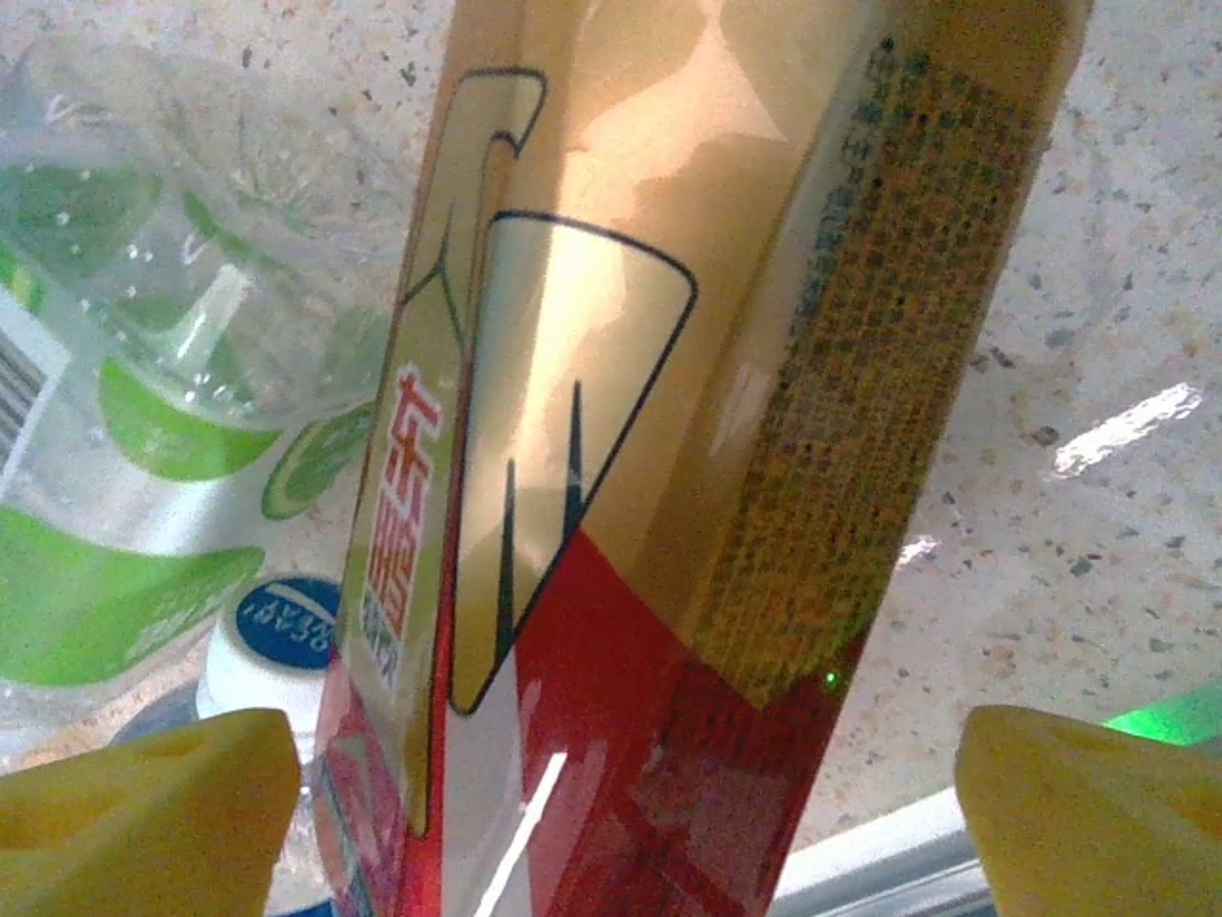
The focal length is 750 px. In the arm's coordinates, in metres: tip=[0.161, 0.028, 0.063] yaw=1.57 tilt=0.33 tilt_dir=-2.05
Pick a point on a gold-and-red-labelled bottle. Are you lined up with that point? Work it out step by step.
Gold-and-red-labelled bottle: pixel (715, 224)
Spot straight below the gripper: (624, 744)
Error right in the picture ~ 0.011 m
Error up in the picture ~ 0.062 m
Picture right, in the arm's axes = (cos(yaw), sin(yaw)) = (cos(1.57), sin(1.57)) = (0.001, 1.000)
Picture up, in the arm's axes = (-sin(yaw), cos(yaw)) = (-1.000, 0.001)
Move = error right * picture right + error up * picture up = 0.011 * (0.001, 1.000) + 0.062 * (-1.000, 0.001) = (-0.062, 0.011) m
Goal = tip + move = (0.161, 0.028) + (-0.062, 0.011) = (0.099, 0.039) m
Distance to move = sqrt((-0.062)**2 + 0.011**2) = 0.063 m
Lined up (within 0.02 m)? 0.063 >= 0.02, so no
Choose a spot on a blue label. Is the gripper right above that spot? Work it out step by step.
Blue label: pixel (287, 616)
Spot straight below the gripper: (624, 744)
Error right in the picture ~ -0.069 m
Error up in the picture ~ -0.004 m
Picture right, in the arm's axes = (cos(yaw), sin(yaw)) = (cos(1.57), sin(1.57)) = (0.001, 1.000)
Picture up, in the arm's axes = (-sin(yaw), cos(yaw)) = (-1.000, 0.001)
Move = error right * picture right + error up * picture up = -0.069 * (0.001, 1.000) + (-0.004) * (-1.000, 0.001) = (0.004, -0.069) m
Goal = tip + move = (0.161, 0.028) + (0.004, -0.069) = (0.165, -0.041) m
Distance to move = sqrt(0.004**2 + (-0.069)**2) = 0.069 m
Lined up (within 0.02 m)? 0.069 >= 0.02, so no
